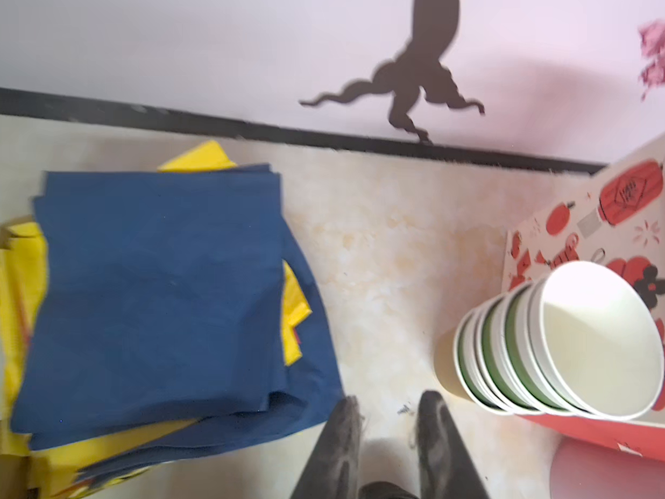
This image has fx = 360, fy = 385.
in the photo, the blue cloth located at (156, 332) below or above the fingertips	above
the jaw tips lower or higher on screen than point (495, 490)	higher
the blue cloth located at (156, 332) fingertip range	0.295 m
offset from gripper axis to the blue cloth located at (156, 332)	left: 0.194 m / down: 0.138 m
